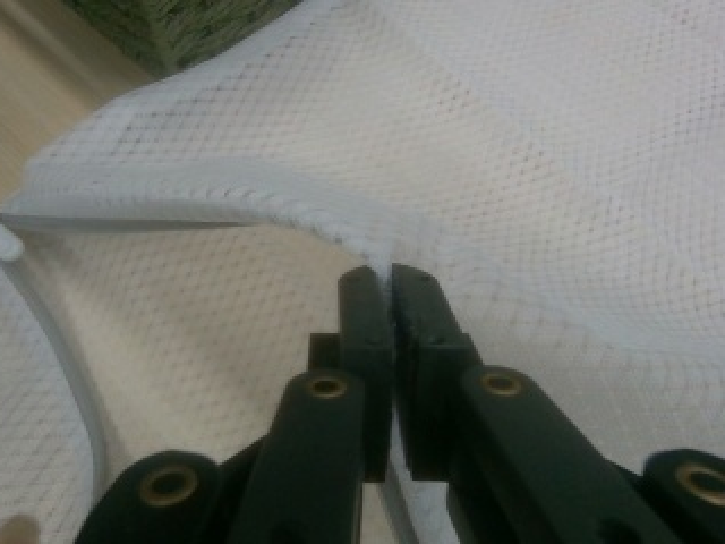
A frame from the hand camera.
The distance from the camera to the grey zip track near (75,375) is 19.4 centimetres.
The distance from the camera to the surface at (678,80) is 27.8 centimetres.
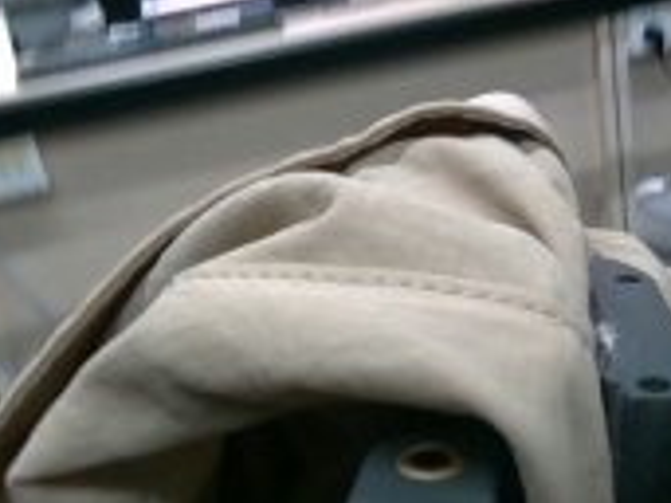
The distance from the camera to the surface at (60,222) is 129.7 centimetres.
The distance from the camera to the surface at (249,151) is 137.1 centimetres.
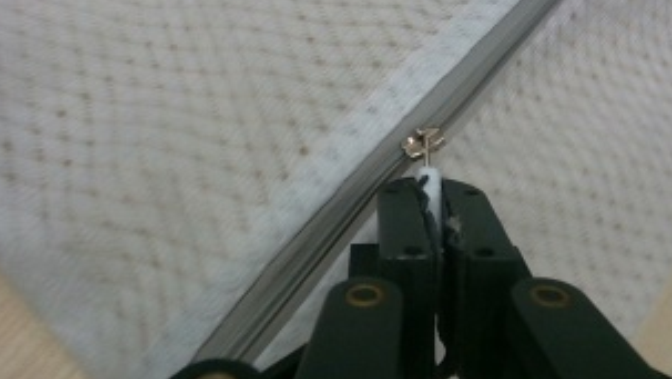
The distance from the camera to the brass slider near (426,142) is 12.4 centimetres.
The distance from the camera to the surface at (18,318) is 11.9 centimetres.
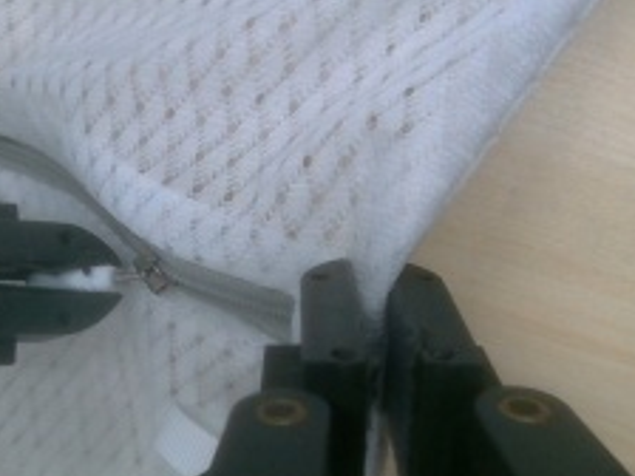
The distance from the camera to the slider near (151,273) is 16.7 centimetres.
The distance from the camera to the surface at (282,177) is 15.7 centimetres.
